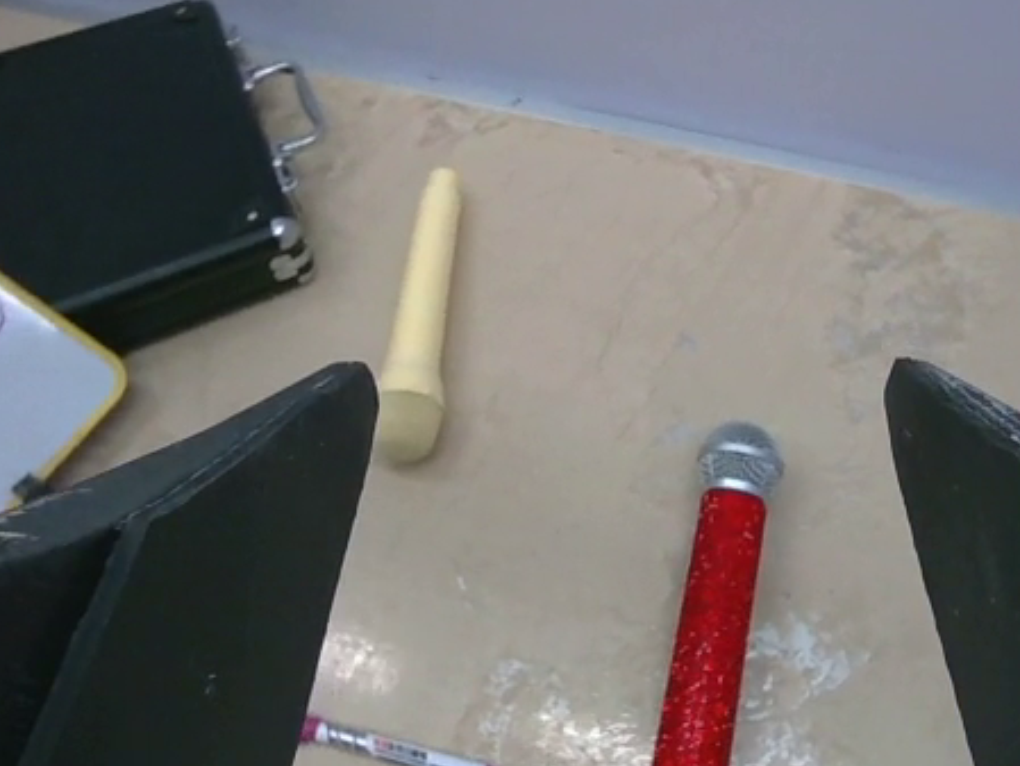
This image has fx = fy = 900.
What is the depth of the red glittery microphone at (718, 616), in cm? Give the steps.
True span: about 3.5 cm
Endpoints: (682, 611), (747, 621)
Apparent span = sqrt((747 - 682)^2 + (621 - 611)^2) = 66 px
Distance from the camera = focal length * true span / apparent span = 900 * 3.5 / 66 = 47.7 cm
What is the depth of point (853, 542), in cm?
53.6
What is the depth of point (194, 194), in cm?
61.9
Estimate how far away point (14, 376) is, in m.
0.538
